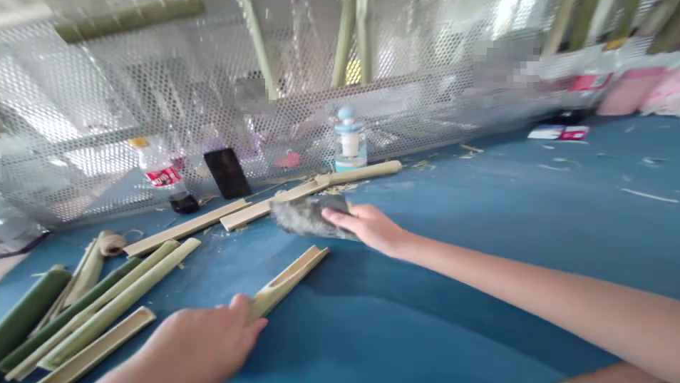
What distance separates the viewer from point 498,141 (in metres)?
0.752

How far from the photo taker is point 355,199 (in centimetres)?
51.1

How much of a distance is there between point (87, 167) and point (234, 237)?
41.7 centimetres

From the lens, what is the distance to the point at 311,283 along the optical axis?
0.301 metres

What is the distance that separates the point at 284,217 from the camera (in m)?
0.312

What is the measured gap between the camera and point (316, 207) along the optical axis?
1.040 ft

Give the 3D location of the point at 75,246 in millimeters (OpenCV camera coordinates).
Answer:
(-598, 166, 373)

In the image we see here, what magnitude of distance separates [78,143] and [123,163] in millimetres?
94

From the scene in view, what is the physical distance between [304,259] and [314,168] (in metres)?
0.427

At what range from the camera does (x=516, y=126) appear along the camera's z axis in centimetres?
82.0

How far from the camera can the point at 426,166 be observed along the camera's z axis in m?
0.644

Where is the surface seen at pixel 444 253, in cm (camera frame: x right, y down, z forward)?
(11.2, 9.3, 29.1)

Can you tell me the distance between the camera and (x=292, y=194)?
532 mm

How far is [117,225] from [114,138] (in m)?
0.281

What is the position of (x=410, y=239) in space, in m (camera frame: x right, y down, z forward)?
(0.079, 0.075, 0.295)

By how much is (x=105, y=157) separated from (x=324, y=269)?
22.29 inches

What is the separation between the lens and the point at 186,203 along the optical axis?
0.469 metres
